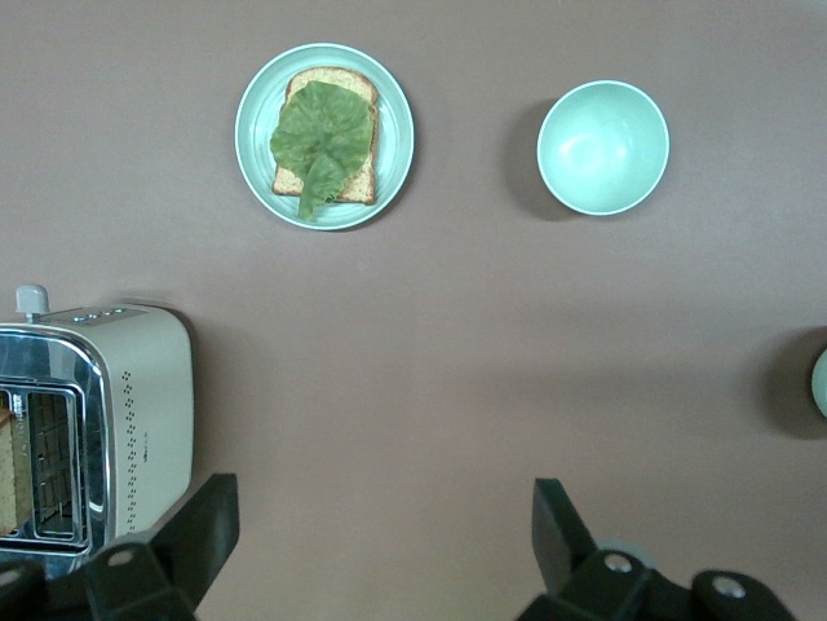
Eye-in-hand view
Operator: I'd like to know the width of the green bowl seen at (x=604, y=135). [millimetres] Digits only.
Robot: 134
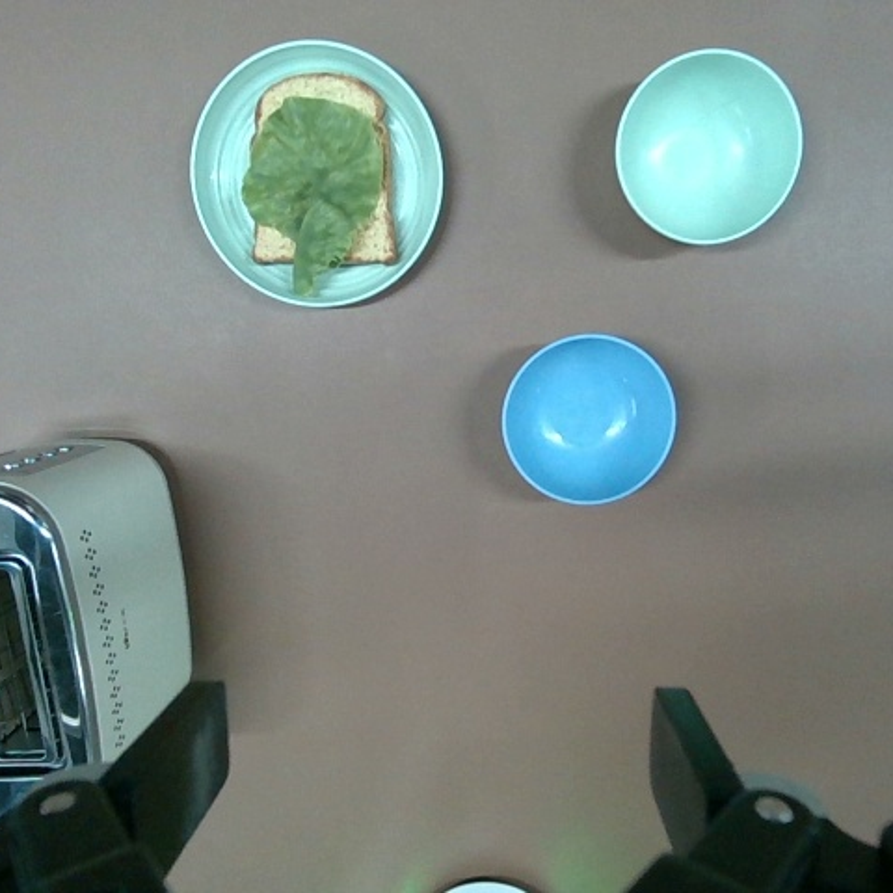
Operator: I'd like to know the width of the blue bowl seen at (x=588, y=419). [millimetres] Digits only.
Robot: 136
